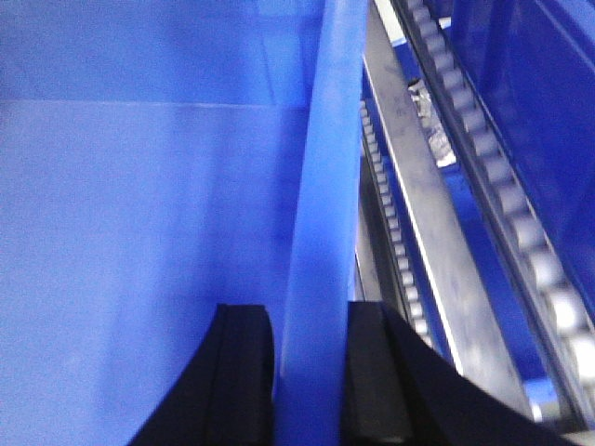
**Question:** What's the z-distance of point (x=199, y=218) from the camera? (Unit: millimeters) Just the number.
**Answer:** 309

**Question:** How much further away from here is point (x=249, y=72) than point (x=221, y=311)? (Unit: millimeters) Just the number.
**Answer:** 210

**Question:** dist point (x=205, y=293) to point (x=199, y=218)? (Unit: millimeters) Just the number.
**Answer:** 52

